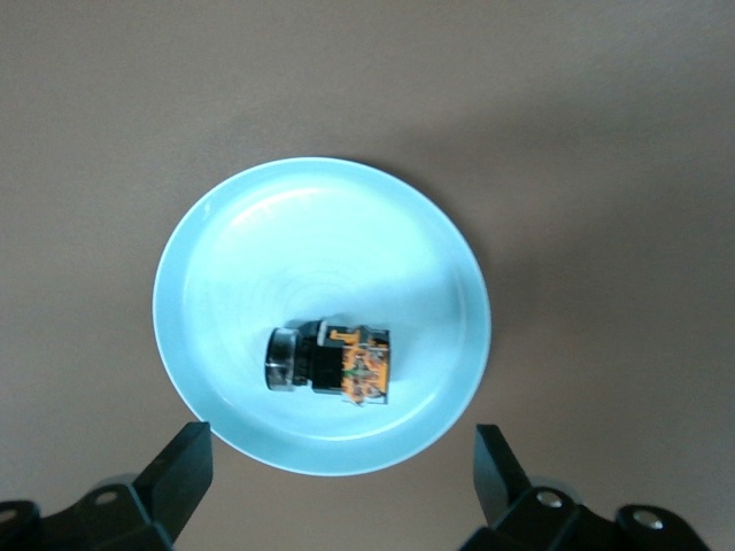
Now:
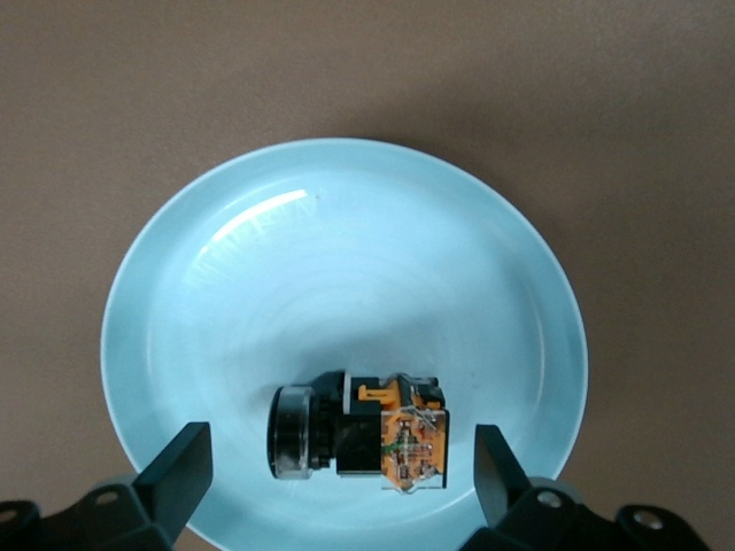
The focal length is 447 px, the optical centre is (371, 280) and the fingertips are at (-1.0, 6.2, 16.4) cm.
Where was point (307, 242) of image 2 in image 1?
[300, 227]
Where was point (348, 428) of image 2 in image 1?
[320, 356]
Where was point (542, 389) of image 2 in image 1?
[463, 340]
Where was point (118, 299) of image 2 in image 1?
[167, 260]
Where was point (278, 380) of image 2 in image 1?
[275, 324]
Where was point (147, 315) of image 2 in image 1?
[185, 273]
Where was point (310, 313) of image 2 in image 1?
[300, 277]
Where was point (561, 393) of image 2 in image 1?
[474, 342]
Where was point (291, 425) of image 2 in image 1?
[281, 353]
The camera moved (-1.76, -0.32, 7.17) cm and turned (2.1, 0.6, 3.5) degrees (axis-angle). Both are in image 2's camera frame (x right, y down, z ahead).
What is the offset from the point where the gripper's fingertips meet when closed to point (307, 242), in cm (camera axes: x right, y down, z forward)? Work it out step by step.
Same point in image 1: (300, 227)
Lens distortion: small
Corrected for the turn = (300, 227) rotated by (-2.1, -0.6, -3.5) degrees = (293, 248)
Disparity in x = 293 - 307 = -14 px
Pixels from centre = 293 - 371 = -78 px
Depth = (focal length * move right - pixels from centre * move ahead) / disparity = (447 * (-1.76) - (-78) * 7.17) / (-14) = (-786.72 - (-559.26)) / (-14) = -227.46 / (-14) = 16.2 cm
Right of the camera = (x - centre x) * depth / focal length = (307 - 371) * 16.2 / 447 = -2.3 cm
Down from the camera = (y - centre y) * depth / focal length = (242 - 280) * 16.2 / 447 = -1.4 cm
Offset = (right, down, depth) - fingertips = (-2.3, -1.4, 16.2) - (-1.0, 6.2, 16.4) = (-1.3, -7.6, -0.2) cm
Would closing now pinch that exact spot? no
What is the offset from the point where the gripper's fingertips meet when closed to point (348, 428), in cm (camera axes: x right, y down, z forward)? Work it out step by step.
Same point in image 1: (320, 356)
Lens distortion: small
Corrected for the turn = (320, 356) rotated by (-2.1, -0.6, -3.5) degrees = (320, 376)
Disparity in y = 376 - 428 = -52 px
Pixels from centre = 376 - 280 = 96 px
Depth = (focal length * move down - pixels from centre * move ahead) / disparity = (447 * (-0.32) - 96 * 7.17) / (-52) = (-143.04 - 688.32) / (-52) = -831.36 / (-52) = 16.0 cm
Right of the camera = (x - centre x) * depth / focal length = (348 - 371) * 16.0 / 447 = -0.8 cm
Down from the camera = (y - centre y) * depth / focal length = (428 - 280) * 16.0 / 447 = 5.3 cm
Offset = (right, down, depth) - fingertips = (-0.8, 5.3, 16.0) - (-1.0, 6.2, 16.4) = (0.2, -0.9, -0.4) cm
Would closing now pinch that exact spot? yes
